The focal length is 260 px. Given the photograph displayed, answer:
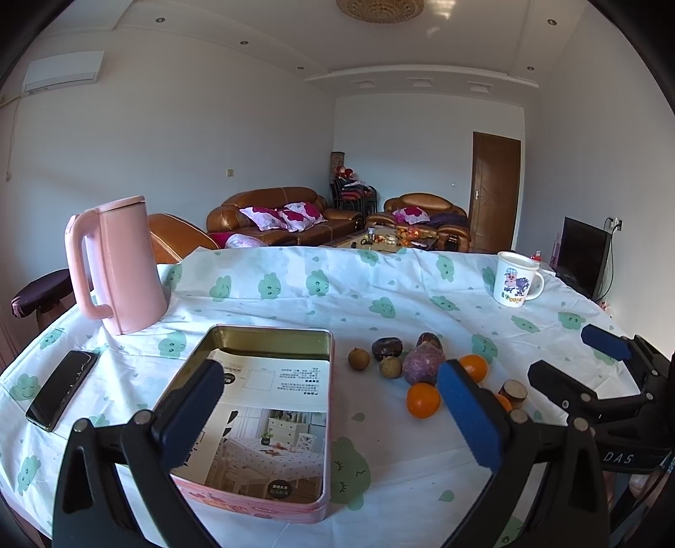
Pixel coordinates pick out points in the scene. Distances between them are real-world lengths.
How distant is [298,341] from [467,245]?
3458 mm

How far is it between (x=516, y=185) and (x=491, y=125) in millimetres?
1116

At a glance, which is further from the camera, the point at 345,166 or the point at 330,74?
the point at 345,166

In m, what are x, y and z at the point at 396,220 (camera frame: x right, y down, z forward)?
(0.940, -0.974, 3.507)

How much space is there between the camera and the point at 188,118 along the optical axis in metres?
1.94

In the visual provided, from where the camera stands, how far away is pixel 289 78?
2943mm

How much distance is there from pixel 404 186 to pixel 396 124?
46.61 inches

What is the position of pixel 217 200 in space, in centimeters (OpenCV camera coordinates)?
(-128.1, -99.6, 261.3)

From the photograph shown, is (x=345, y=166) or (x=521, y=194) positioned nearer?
(x=521, y=194)

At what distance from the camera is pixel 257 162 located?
9.808 ft

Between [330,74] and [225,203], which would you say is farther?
[330,74]

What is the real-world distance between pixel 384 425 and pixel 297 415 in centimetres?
8.5

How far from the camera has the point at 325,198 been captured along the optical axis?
4480 millimetres

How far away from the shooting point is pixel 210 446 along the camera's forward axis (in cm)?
18.2

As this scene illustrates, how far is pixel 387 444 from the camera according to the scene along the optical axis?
0.20 metres

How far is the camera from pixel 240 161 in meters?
2.74

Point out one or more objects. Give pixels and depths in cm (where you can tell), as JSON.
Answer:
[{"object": "printed leaflet", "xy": [270, 404], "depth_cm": 24.0}, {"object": "pink kettle", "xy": [122, 266], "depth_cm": 30.6}, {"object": "tin", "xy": [326, 381]}, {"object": "phone", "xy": [63, 386]}]

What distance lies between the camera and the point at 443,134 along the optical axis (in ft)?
11.58
